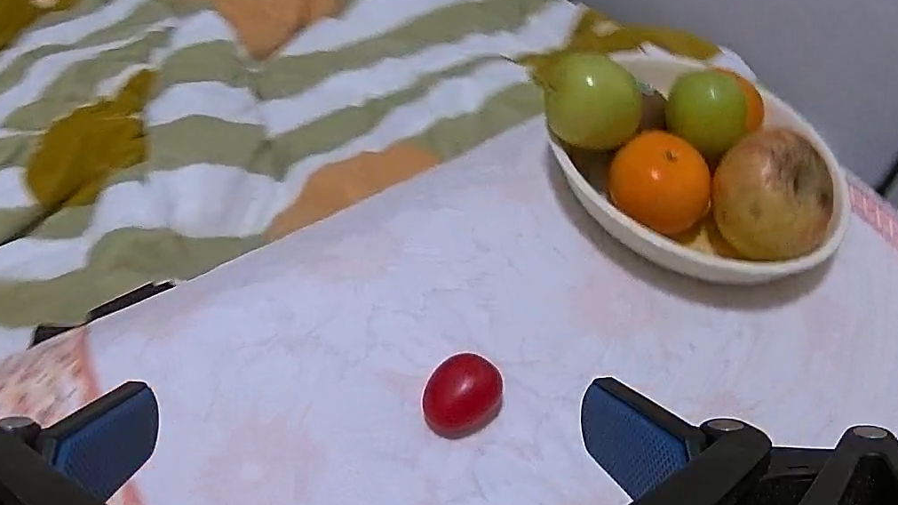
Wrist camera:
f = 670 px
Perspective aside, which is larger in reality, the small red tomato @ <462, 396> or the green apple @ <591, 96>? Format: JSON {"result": "green apple"}
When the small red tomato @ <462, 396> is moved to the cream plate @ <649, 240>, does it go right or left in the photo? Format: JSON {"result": "right"}
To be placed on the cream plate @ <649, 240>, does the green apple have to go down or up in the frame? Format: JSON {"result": "down"}
